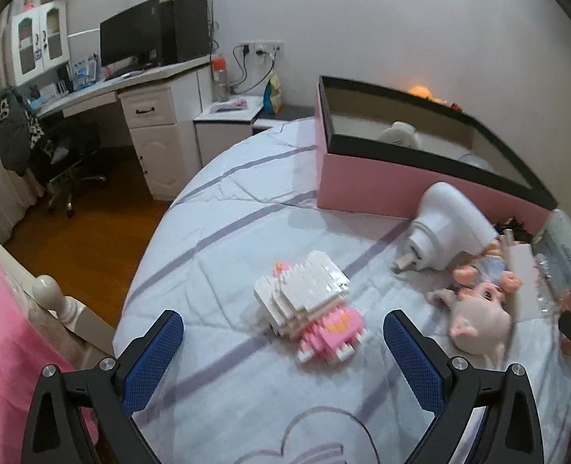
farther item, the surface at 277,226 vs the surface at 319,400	The surface at 277,226
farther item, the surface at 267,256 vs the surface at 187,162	The surface at 187,162
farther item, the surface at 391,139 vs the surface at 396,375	The surface at 391,139
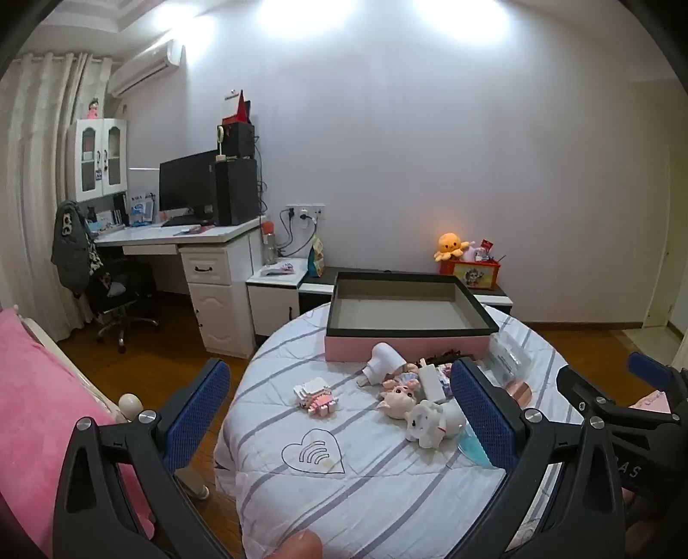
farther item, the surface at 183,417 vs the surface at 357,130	The surface at 357,130
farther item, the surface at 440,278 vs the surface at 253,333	The surface at 253,333
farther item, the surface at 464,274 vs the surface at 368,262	The surface at 368,262
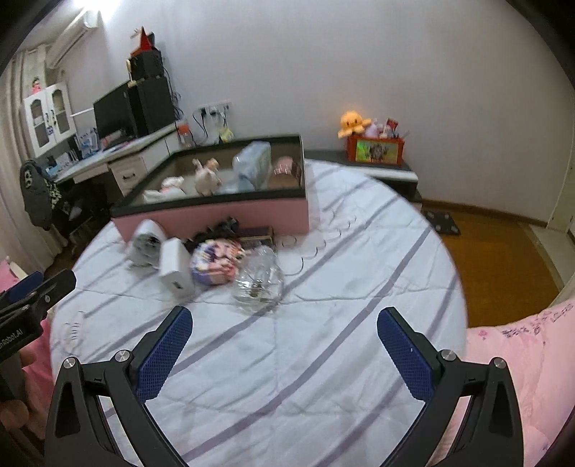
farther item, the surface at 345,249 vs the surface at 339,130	The surface at 339,130
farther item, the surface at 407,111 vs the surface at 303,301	The surface at 407,111
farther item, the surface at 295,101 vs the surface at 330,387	The surface at 295,101
